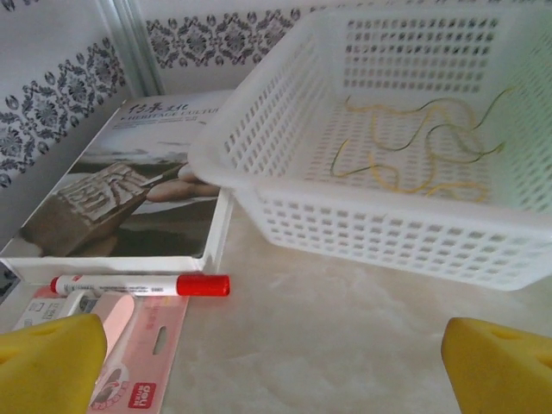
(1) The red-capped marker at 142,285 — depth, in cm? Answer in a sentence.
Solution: From the look of it, the red-capped marker at 142,285 is 25.4 centimetres from the camera.
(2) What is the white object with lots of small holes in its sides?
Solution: It is a plastic basket.
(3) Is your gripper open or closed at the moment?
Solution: It's open.
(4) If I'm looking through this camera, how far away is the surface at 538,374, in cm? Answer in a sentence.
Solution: Looking through the camera, the surface at 538,374 is about 6.3 centimetres away.
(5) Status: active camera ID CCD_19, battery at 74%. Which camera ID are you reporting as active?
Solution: CCD_19
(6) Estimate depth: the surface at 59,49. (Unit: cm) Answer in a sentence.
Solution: The picture puts the surface at 59,49 at a depth of 40.0 centimetres.
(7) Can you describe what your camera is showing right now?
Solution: I see a white perforated plastic basket with thin yellow and dark wires in it, next to a book, a red-capped marker and a pink package on a pale surface, with my yellow gripper fingers at the lower edges.
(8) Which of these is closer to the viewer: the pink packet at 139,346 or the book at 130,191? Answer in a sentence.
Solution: Of the pink packet at 139,346 and the book at 130,191, the lower depth value goes to the pink packet.
